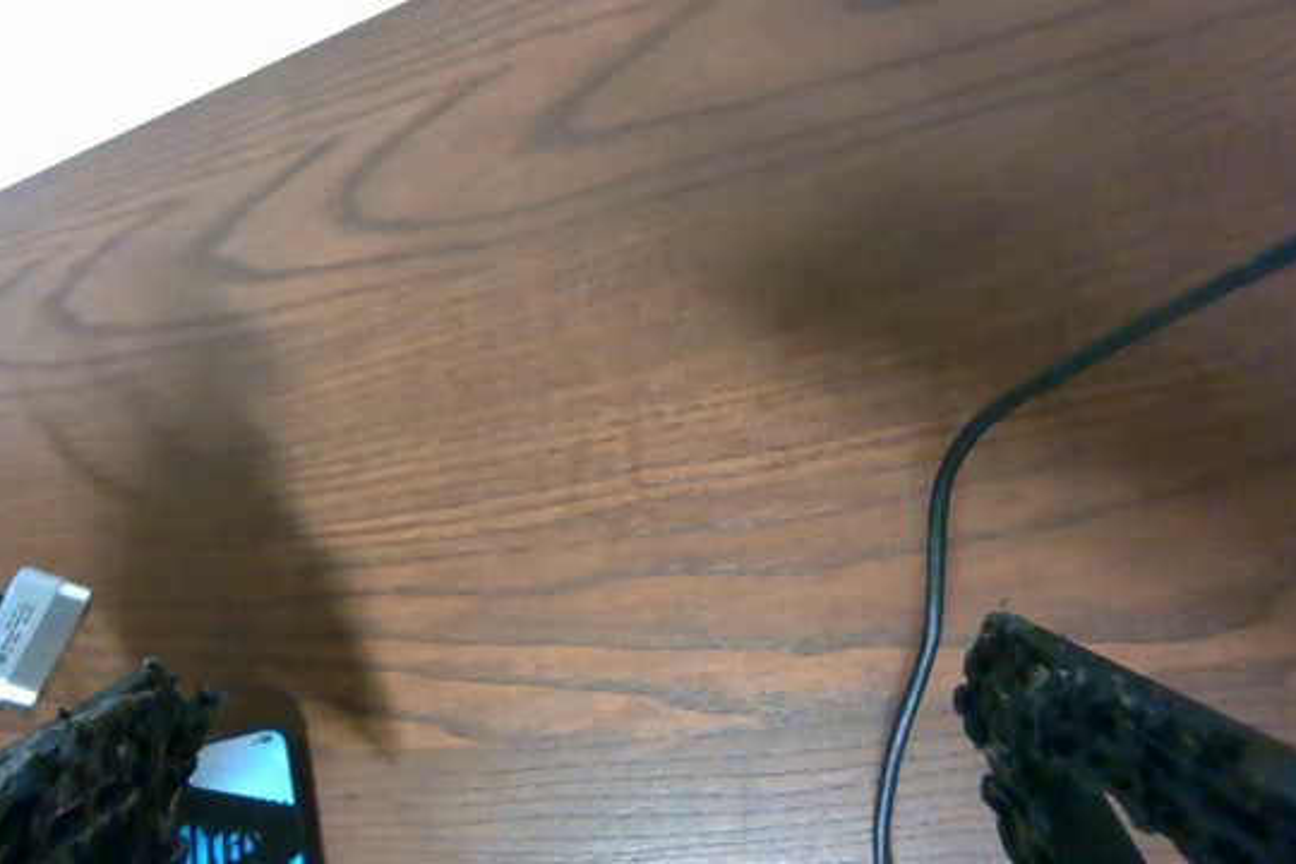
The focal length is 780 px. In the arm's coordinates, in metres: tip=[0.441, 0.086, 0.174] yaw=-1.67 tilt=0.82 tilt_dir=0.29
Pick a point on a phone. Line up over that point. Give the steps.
Phone: at (253, 817)
Going straight down, the gripper lands at: (758, 692)
Offset right in the picture ≈ -0.172 m
Offset up in the picture ≈ -0.043 m
Picture right, in the arm's axes = (cos(yaw), sin(yaw)) = (cos(-1.67), sin(-1.67)) = (-0.099, -0.995)
Picture up, in the arm's axes = (-sin(yaw), cos(yaw)) = (0.995, -0.099)
Move = offset right × picture right + offset up × picture up = -0.172 × (-0.099, -0.995) + (-0.043) × (0.995, -0.099) = (-0.026, 0.175) m
Target = tip + move = (0.441, 0.086) + (-0.026, 0.175) = (0.415, 0.261) m
Length of the move = √((-0.026)² + 0.175²) = 0.177 m
Lined up already (within 0.02 m)? 0.177 ≥ 0.02, so no
